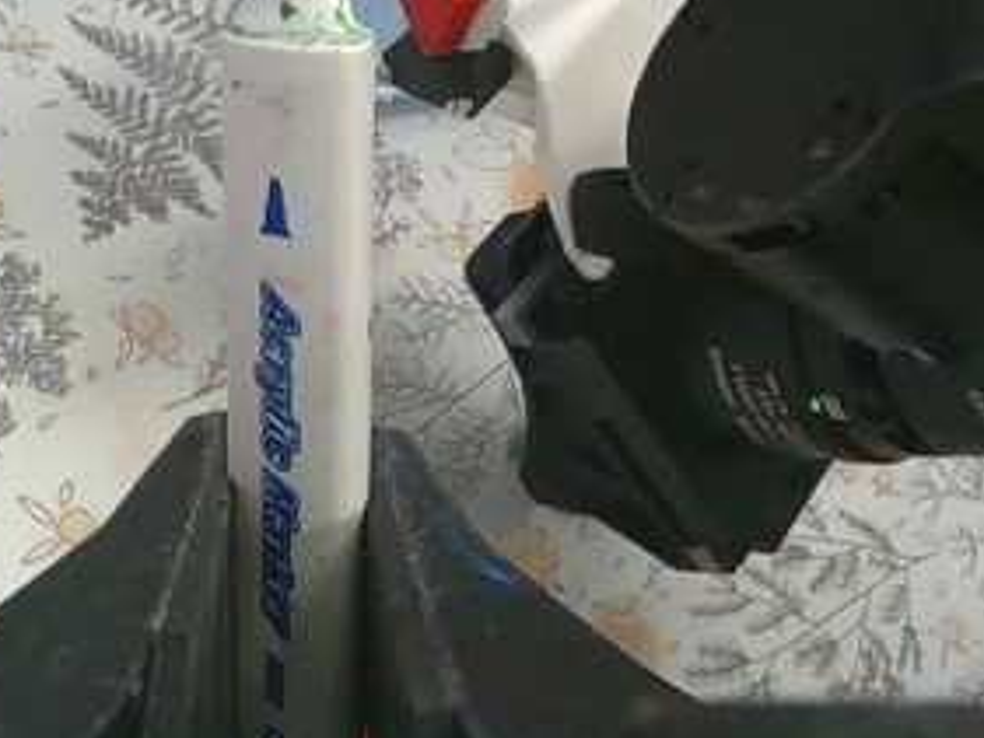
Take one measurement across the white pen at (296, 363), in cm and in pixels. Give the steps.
Physical size ≈ 1.2 cm
Opposite edges: (229, 363), (369, 363)
Size in the image = 369 − 229 = 140 px
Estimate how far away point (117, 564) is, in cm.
10.0
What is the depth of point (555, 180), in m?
0.289
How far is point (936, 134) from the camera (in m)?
0.187
